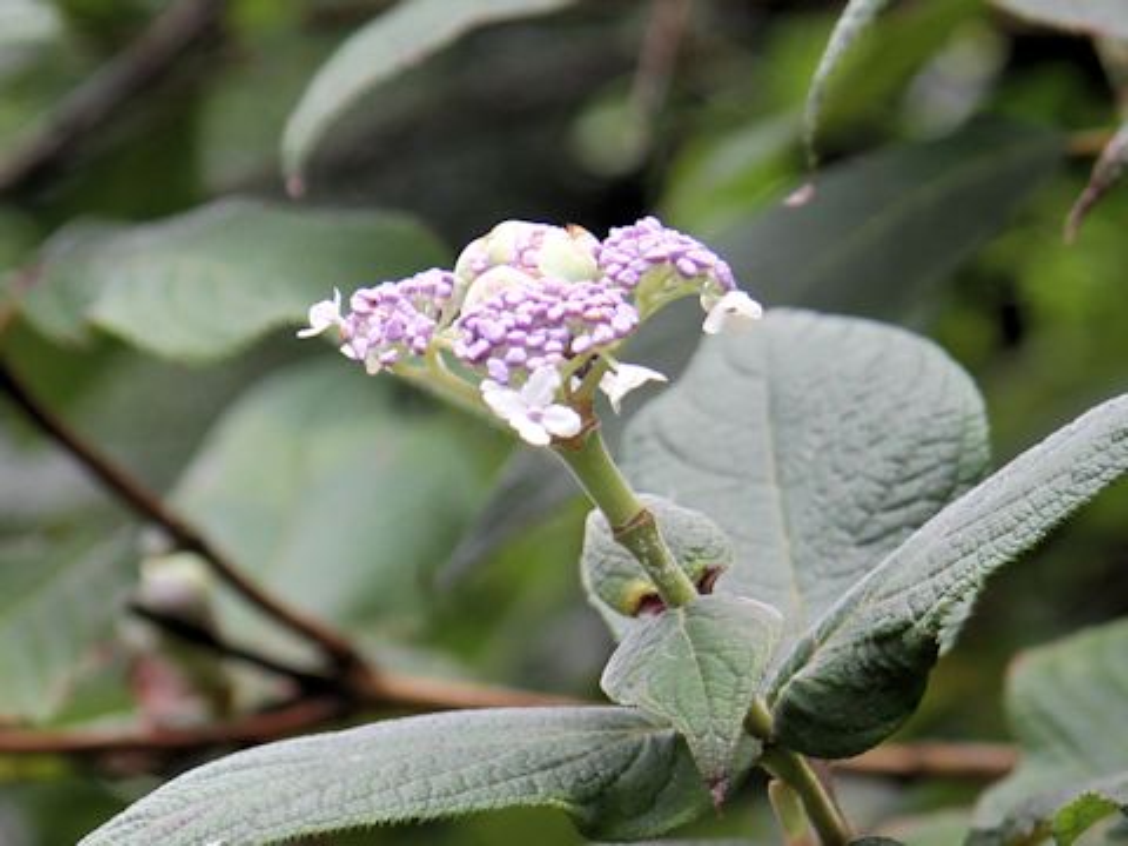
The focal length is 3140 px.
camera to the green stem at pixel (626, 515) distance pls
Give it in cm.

About 61 cm.

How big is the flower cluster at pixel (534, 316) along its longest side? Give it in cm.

Around 9 cm long.

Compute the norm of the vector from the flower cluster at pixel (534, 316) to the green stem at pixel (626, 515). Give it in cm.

Somewhere around 4 cm.

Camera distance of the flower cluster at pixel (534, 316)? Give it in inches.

It's roughly 23 in from the lens.

